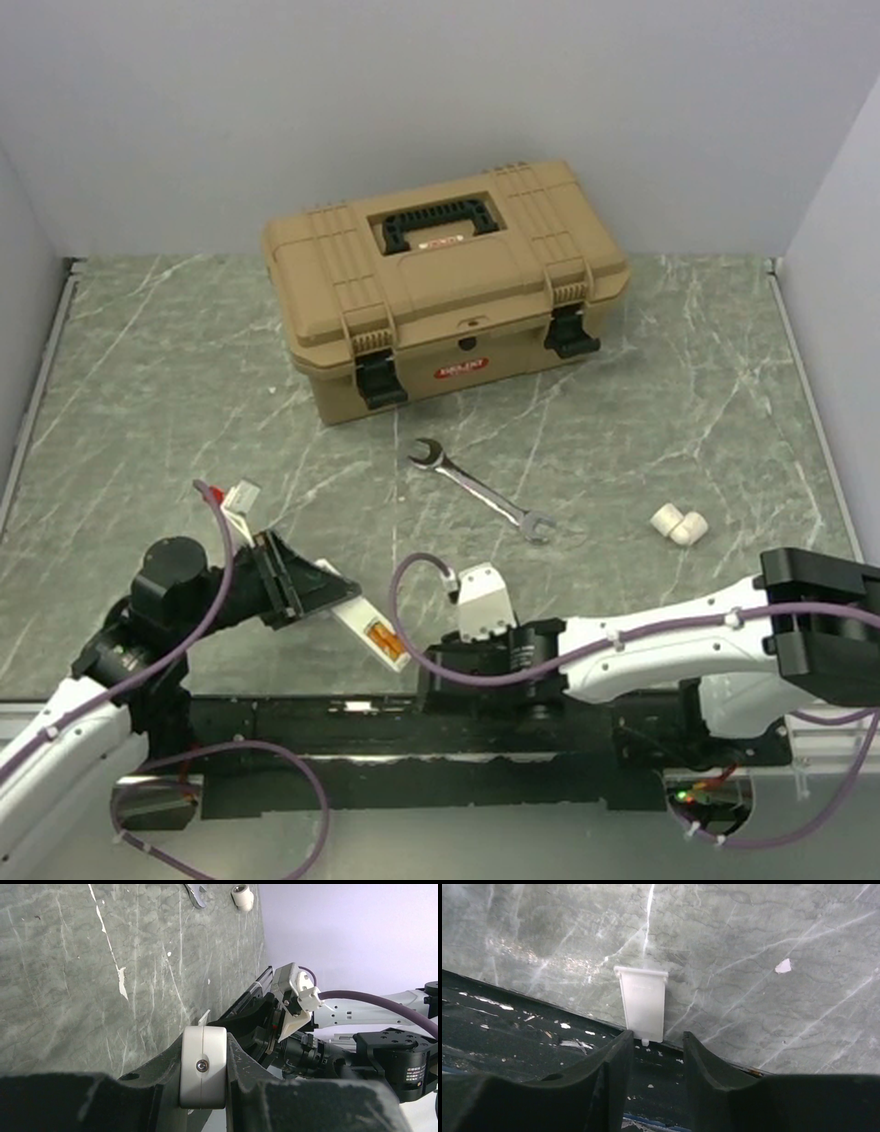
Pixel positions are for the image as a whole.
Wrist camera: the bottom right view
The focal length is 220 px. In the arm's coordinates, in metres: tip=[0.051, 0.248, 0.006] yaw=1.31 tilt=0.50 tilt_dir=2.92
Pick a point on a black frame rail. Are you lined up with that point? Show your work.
Black frame rail: pixel (519, 1024)
Spot straight below the gripper: (656, 1035)
Error right in the picture ≈ -0.090 m
Error up in the picture ≈ 0.008 m
Picture right, in the arm's axes = (cos(yaw), sin(yaw)) = (cos(1.31), sin(1.31)) = (0.258, 0.966)
Picture up, in the arm's axes = (-sin(yaw), cos(yaw)) = (-0.966, 0.258)
Move = error right × picture right + error up × picture up = -0.090 × (0.258, 0.966) + 0.008 × (-0.966, 0.258) = (-0.031, -0.085) m
Goal = tip + move = (0.051, 0.248) + (-0.031, -0.085) = (0.020, 0.163) m
Length of the move = √((-0.031)² + (-0.085)²) = 0.090 m
Lined up (within 0.02 m)? 0.090 ≥ 0.02, so no
